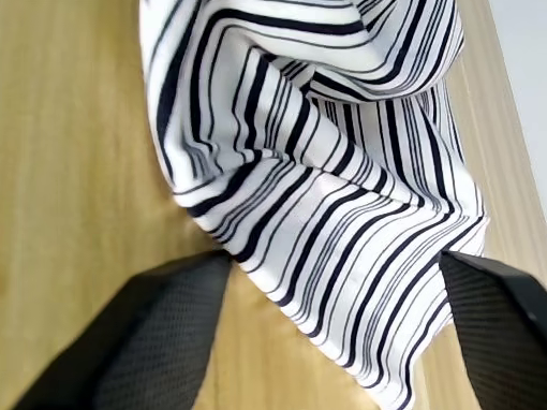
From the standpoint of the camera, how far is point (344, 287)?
141 mm

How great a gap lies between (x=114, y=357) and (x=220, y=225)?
58mm

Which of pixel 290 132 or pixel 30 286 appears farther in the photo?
pixel 290 132

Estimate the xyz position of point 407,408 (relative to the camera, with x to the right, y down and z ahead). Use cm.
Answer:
(7.0, 10.7, 15.8)

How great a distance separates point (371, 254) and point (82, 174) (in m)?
0.117

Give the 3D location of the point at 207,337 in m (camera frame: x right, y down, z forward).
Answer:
(-0.017, 0.034, 0.083)

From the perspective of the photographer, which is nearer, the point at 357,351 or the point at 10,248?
the point at 10,248

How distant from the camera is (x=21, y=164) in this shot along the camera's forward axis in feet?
0.298

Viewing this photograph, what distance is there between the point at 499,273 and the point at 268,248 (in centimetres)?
7.3

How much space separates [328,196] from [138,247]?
7.4 centimetres

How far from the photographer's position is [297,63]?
12.6cm

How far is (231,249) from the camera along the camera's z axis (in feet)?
0.358

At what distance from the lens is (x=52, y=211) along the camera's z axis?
0.301 ft

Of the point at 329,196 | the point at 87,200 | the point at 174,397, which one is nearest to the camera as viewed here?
the point at 174,397

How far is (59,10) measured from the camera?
105 mm

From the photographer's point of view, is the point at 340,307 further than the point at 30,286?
Yes

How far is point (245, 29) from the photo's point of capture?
10.9 centimetres

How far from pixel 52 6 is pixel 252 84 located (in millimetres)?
59

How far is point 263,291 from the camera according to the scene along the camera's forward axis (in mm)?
117

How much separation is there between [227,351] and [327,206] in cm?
6.7

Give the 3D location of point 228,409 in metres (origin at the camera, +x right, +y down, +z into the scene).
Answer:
(-0.015, 0.067, 0.103)

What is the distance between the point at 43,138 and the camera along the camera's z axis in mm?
95

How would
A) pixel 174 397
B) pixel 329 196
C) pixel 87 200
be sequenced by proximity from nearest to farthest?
pixel 174 397 < pixel 87 200 < pixel 329 196
